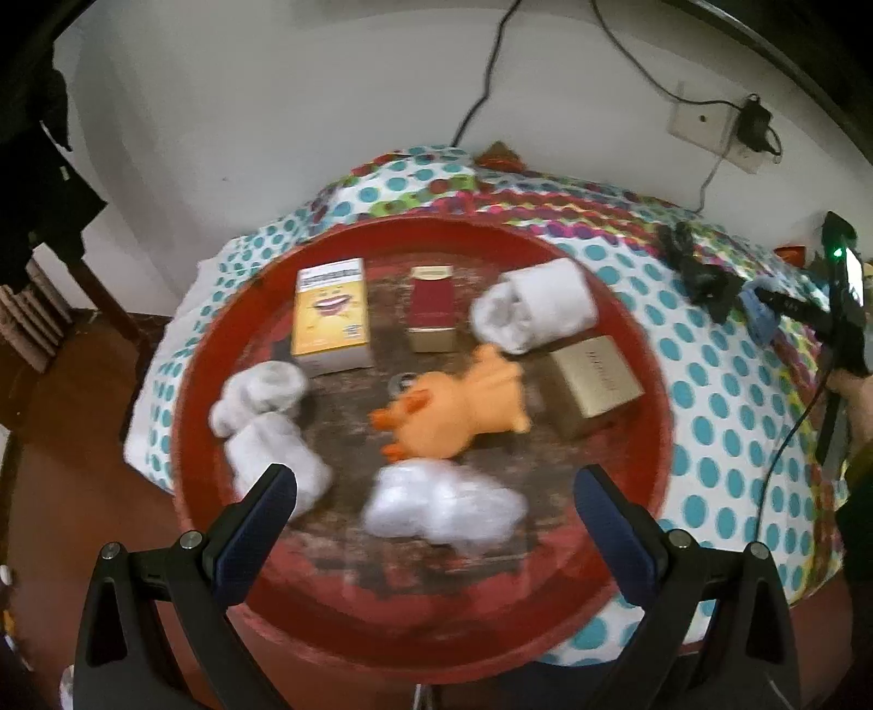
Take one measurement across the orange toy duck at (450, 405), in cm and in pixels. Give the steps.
Real size ≈ 7.6 cm
Edges: (381, 430), (520, 382)
Size in pixels = √((520 - 381)² + (430 - 382)²) = 147 px
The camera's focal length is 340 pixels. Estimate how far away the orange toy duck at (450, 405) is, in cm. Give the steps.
Depth = focal length · real size / size in pixels = 340 · 7.6 / 147 = 17.6 cm
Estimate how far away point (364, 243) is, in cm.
27.8
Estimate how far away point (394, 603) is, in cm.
15.3
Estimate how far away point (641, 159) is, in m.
0.333
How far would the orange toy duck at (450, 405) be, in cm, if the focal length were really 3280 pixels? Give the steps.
Depth = focal length · real size / size in pixels = 3280 · 7.6 / 147 = 169.6 cm
